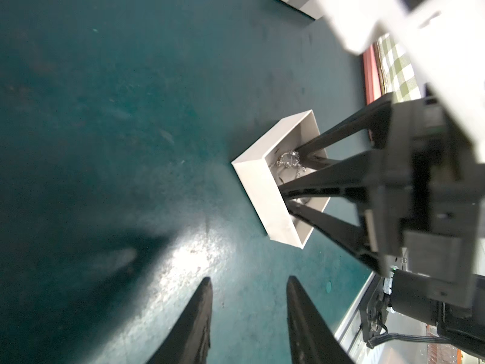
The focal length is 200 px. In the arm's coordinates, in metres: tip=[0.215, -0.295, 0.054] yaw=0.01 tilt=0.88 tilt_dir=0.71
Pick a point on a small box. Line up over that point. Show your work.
Small box: at (281, 133)
Spot straight below the gripper: (201, 264)
Offset right in the image ≈ 0.055 m
Offset up in the image ≈ 0.083 m
Image right, in the arm's axes = (cos(yaw), sin(yaw)) = (cos(0.01), sin(0.01)) = (1.000, 0.010)
Image up, in the arm's axes = (-sin(yaw), cos(yaw)) = (-0.010, 1.000)
Move = offset right × image right + offset up × image up = 0.055 × (1.000, 0.010) + 0.083 × (-0.010, 1.000) = (0.054, 0.084) m
Goal = tip + move = (0.215, -0.295) + (0.054, 0.084) = (0.269, -0.211) m
Length of the move = √(0.054² + 0.084²) = 0.100 m
Already lined up (within 0.02 m)? 0.100 ≥ 0.02, so no
